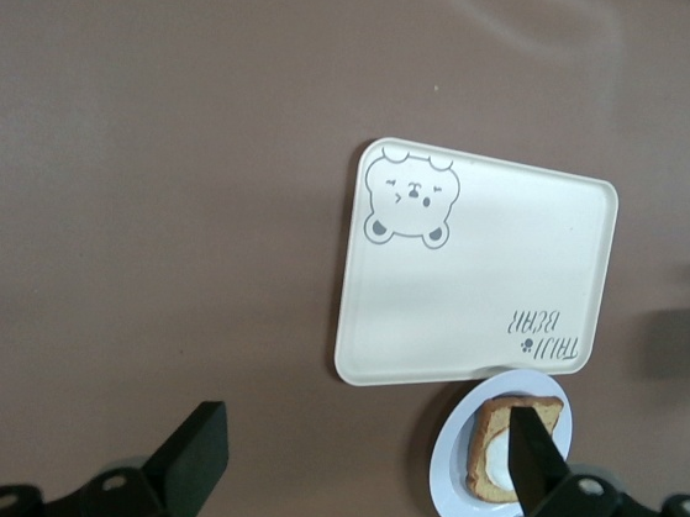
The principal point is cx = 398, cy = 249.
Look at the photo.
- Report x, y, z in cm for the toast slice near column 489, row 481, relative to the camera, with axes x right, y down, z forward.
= (11.1, 28.4, 58.1)
